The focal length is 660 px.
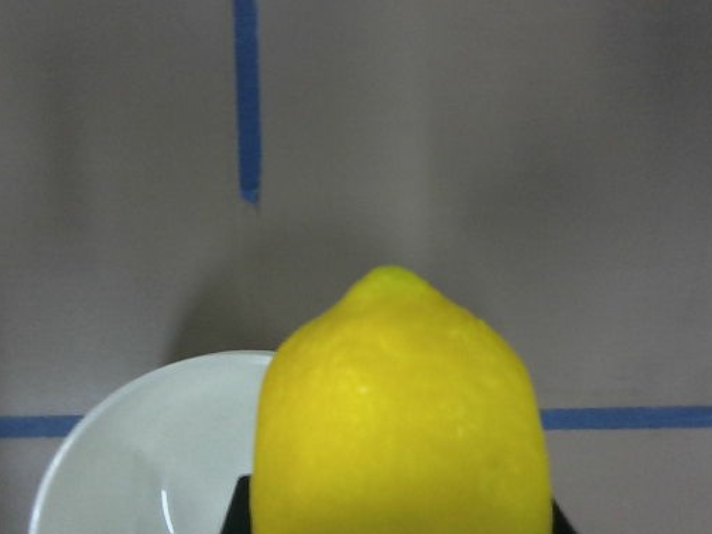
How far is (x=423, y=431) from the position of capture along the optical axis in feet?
0.402

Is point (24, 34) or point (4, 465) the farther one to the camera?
point (4, 465)

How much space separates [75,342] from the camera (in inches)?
11.33

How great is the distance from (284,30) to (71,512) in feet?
0.676

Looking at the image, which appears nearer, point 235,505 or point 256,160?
point 235,505

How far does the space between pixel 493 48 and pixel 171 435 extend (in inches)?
8.40

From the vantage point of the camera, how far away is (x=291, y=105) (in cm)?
27.8

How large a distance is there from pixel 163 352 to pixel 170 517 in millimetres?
74

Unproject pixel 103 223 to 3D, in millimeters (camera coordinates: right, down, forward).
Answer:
(-109, -19, 282)

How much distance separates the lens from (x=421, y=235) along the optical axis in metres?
0.285

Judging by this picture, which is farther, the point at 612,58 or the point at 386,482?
the point at 612,58

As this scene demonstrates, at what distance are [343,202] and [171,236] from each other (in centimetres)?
7.6

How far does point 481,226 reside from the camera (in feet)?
0.936

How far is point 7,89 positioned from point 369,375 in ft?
0.757

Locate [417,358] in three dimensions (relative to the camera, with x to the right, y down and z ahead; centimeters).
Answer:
(1.2, 1.8, 13.0)

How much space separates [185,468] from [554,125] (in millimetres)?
218

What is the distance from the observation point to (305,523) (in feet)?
0.397

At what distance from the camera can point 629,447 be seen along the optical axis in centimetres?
29.8

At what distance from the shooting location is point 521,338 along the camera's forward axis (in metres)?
0.291

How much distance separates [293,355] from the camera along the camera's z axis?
0.140 metres

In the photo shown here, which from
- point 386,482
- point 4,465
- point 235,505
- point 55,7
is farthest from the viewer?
point 4,465

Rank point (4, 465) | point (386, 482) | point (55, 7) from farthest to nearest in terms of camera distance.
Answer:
point (4, 465)
point (55, 7)
point (386, 482)

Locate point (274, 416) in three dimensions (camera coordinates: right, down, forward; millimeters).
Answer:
(-17, 30, 134)
